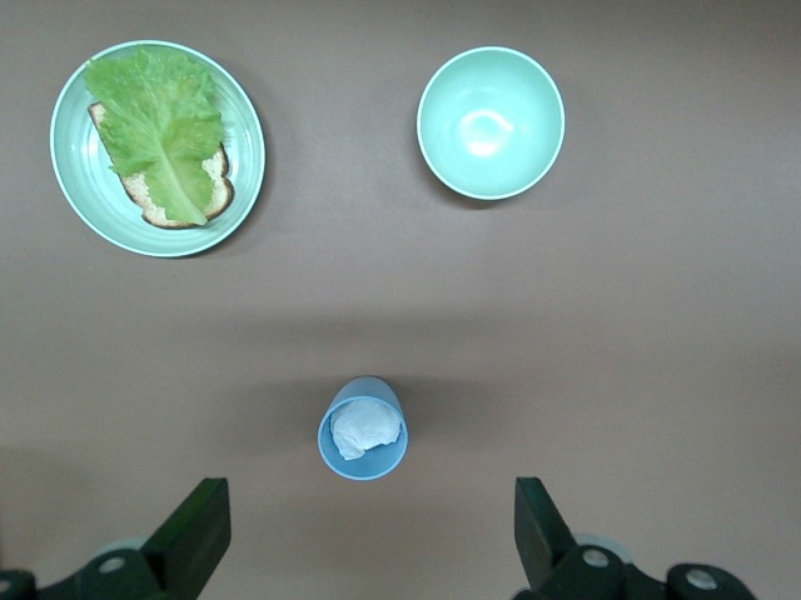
<question>How far forward until the jaws are level with the bowl seen at (x=491, y=113)?
a. 33 cm
b. 47 cm</question>
<answer>a</answer>
<question>Is the bowl seen at (x=491, y=113) leftward or rightward of the gripper?
a. right
b. left</question>
<answer>a</answer>
<question>In the gripper's camera frame: up or down to point at the bowl seen at (x=491, y=113)?
a. up
b. down</question>
<answer>a</answer>
<question>Would the hand remain short of the brighter blue cup following a 59 cm forward move along its axis?
a. Yes
b. No</question>
<answer>b</answer>
<question>Check whether the end effector's approach axis comes within 5 cm of the brighter blue cup.
a. No
b. Yes</question>
<answer>a</answer>
